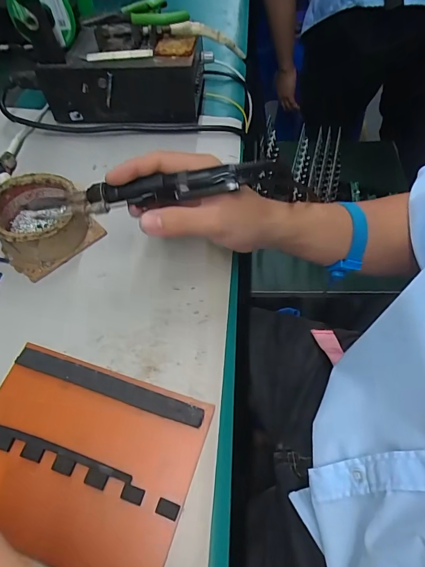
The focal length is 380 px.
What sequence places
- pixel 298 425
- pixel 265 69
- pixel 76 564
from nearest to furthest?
pixel 76 564
pixel 298 425
pixel 265 69

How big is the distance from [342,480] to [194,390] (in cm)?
17.0

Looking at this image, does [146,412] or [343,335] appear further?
[343,335]

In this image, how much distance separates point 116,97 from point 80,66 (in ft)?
0.149

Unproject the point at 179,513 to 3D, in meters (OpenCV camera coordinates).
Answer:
(-0.023, 0.160, 0.263)

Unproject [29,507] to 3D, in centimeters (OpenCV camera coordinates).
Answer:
(-12.8, 15.6, 26.5)

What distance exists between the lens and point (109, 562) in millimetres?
251

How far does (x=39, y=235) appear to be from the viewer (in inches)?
13.21

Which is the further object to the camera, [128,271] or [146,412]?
[128,271]

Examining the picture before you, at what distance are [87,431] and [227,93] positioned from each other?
0.466 meters

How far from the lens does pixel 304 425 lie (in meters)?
0.485

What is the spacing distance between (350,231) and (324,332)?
0.232 meters

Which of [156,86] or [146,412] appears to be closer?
[146,412]

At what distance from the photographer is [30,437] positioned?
0.291 meters

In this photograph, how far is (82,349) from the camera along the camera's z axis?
0.329 meters

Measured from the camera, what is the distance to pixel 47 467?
277 mm

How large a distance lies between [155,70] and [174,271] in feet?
0.735

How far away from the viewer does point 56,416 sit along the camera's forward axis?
30.1cm

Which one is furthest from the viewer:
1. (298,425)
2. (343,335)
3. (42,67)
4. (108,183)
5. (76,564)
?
(343,335)

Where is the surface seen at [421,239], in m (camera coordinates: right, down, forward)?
(0.193, -0.041, 0.349)

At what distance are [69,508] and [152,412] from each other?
84 millimetres

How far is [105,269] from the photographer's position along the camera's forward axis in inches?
14.54

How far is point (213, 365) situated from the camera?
319 mm
